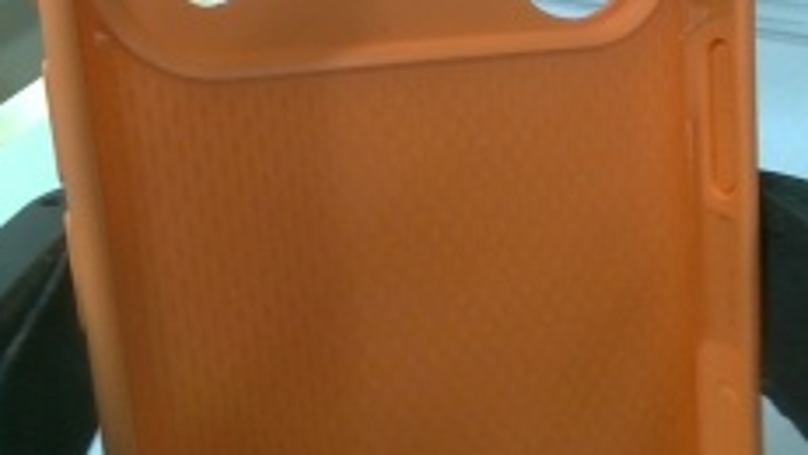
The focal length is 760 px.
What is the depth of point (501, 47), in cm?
8.9
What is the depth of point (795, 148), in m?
0.21
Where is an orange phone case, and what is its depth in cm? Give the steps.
Position in the image: (410, 180)
Opposite edges: (65, 174), (754, 160)
Apparent size = sqrt((754 - 65)^2 + (174 - 160)^2) = 689 px
Physical size: about 7.2 cm
Distance = focal length * physical size / apparent size = 760 * 7.2 / 689 = 7.9 cm
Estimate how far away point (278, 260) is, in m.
0.09
